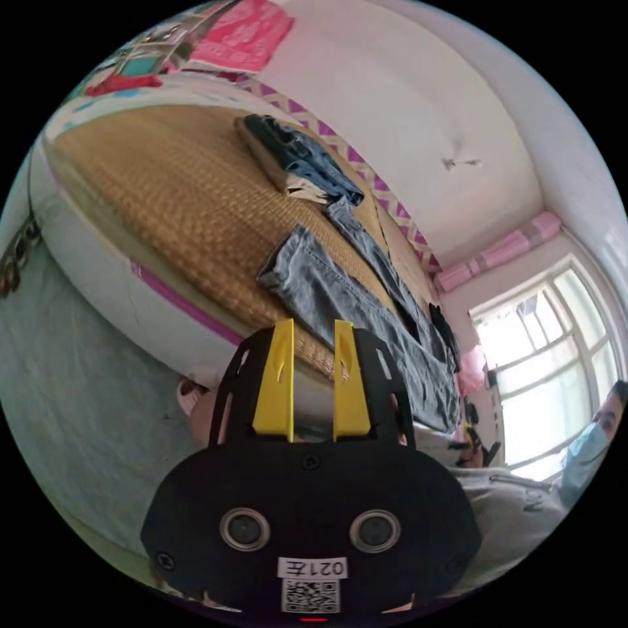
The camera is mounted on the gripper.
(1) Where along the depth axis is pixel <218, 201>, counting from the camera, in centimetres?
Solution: 38.1 cm
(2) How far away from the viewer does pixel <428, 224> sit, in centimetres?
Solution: 267.0 cm
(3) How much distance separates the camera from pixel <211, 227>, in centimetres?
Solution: 34.1 cm
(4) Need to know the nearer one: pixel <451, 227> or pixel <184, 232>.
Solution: Pixel <184, 232>
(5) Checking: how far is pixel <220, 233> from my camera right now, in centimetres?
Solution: 35.3 cm
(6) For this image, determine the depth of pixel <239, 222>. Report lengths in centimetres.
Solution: 40.8 cm
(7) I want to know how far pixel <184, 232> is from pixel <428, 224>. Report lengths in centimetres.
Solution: 363.4 cm
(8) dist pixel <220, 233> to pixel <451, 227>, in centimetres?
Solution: 380.6 cm
